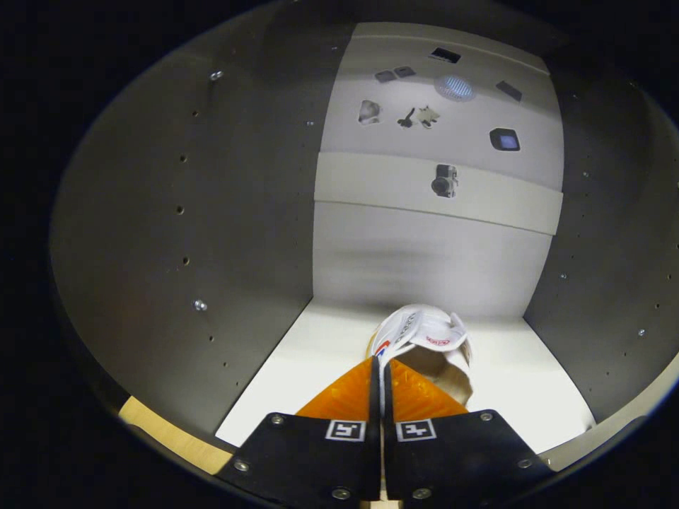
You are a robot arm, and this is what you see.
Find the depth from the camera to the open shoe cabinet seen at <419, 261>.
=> Around 293 mm
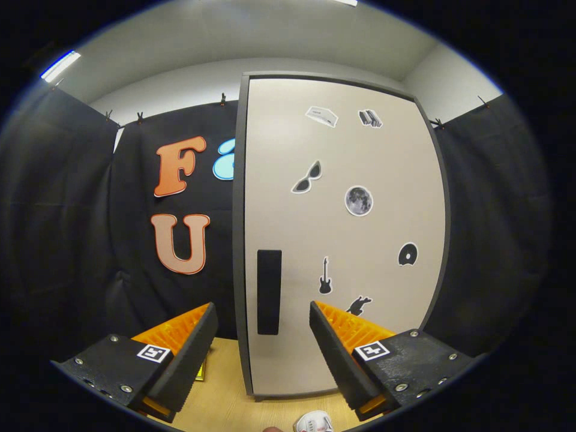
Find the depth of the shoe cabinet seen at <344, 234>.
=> Around 263 mm
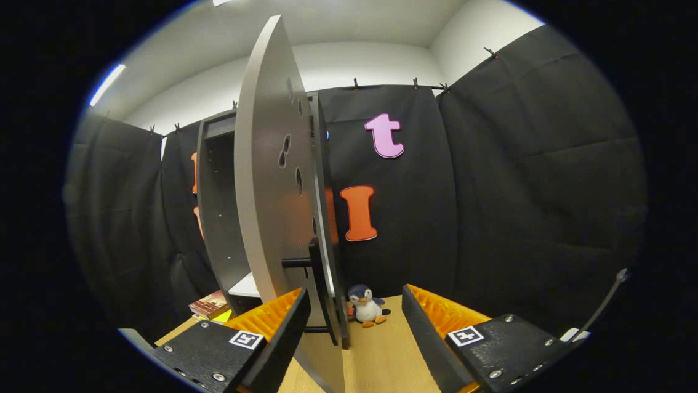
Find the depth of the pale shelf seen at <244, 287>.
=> Around 527 mm
